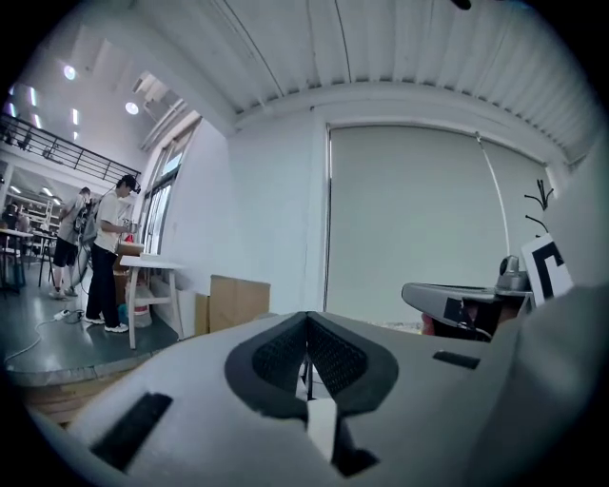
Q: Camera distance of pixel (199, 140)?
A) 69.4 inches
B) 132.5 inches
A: A)
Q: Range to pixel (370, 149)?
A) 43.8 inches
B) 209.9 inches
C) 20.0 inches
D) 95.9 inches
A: A)
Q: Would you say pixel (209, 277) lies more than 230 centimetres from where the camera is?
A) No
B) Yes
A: A)
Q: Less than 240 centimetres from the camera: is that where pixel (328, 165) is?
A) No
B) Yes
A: B)
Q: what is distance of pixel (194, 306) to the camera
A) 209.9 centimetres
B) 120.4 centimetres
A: B)
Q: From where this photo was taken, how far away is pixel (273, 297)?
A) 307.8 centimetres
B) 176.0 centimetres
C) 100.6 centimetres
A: C)
